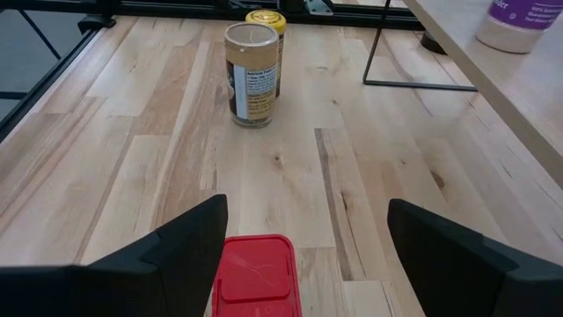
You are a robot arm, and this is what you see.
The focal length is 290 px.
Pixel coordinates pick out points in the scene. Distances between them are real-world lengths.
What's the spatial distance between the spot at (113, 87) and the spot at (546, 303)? 47.5 cm
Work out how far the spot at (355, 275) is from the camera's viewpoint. 24.9 cm
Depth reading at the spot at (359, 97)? 43.3 cm
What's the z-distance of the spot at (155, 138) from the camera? 34.3 cm
